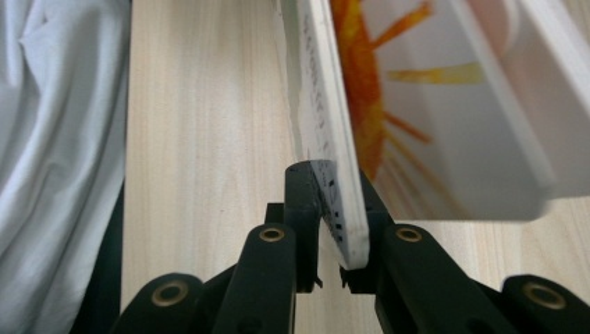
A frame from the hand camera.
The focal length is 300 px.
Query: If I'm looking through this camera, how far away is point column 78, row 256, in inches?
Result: 8.7 in
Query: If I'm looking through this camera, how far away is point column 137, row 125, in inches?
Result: 7.5 in
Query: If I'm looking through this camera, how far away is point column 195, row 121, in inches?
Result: 7.5 in
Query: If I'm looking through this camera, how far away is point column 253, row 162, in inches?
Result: 7.4 in
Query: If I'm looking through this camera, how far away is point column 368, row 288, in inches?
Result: 3.0 in
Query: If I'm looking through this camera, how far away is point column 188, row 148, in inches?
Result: 7.4 in
